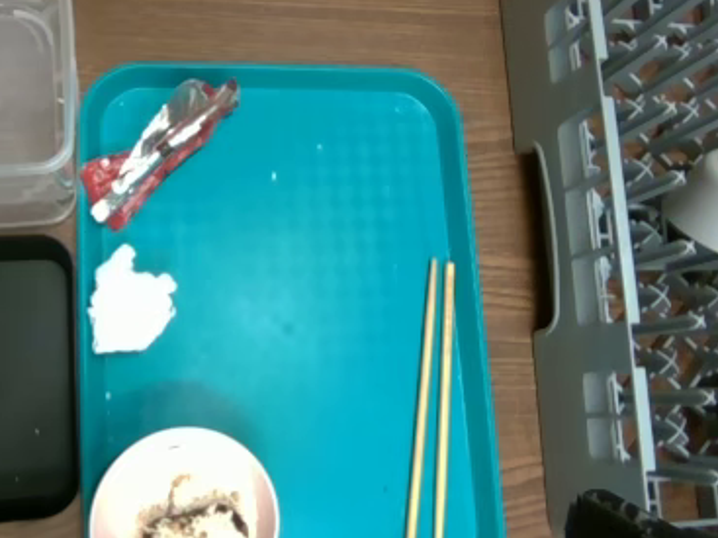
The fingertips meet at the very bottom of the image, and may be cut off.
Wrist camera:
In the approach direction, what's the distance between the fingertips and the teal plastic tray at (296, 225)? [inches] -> 16 in
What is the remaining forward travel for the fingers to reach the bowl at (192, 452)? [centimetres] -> 27 cm
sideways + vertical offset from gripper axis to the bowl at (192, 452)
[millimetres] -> left 50 mm, down 218 mm
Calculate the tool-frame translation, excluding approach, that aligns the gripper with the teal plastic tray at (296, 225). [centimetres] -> right 2 cm, down 10 cm
